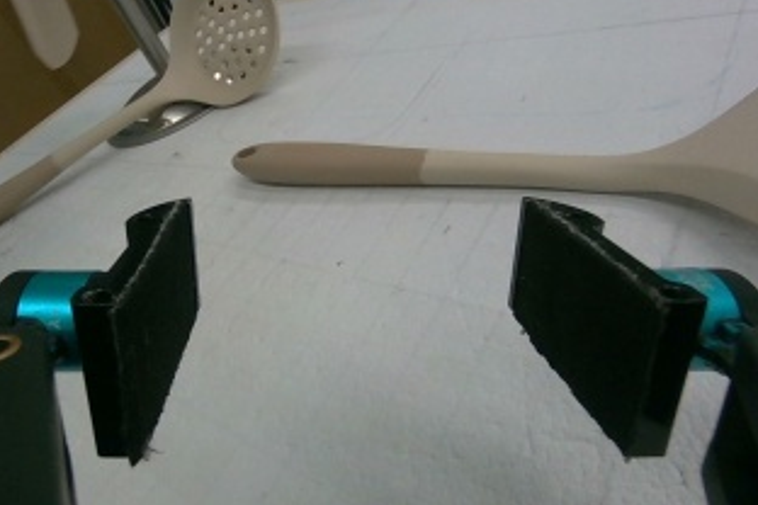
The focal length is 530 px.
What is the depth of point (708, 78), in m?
0.20
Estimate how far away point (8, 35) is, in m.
1.77
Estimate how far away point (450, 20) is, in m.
0.34
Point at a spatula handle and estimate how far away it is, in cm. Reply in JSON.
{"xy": [295, 163], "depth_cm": 25.6}
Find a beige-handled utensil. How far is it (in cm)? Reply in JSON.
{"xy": [739, 166], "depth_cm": 15.0}
